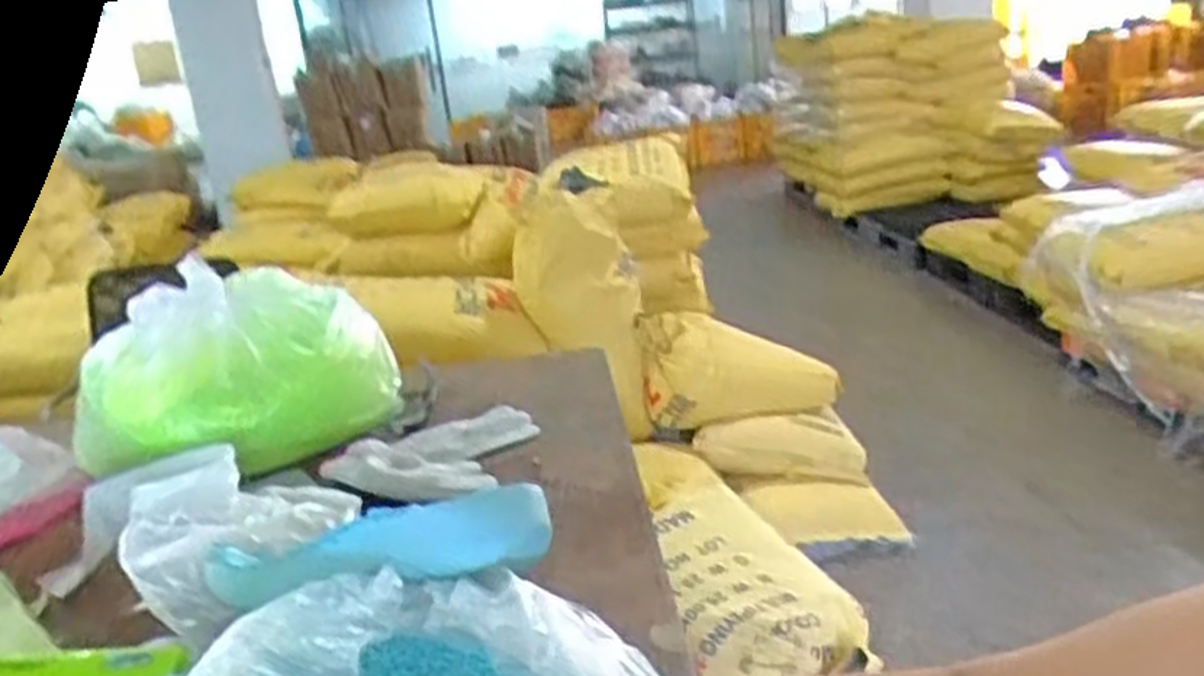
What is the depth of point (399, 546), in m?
0.682
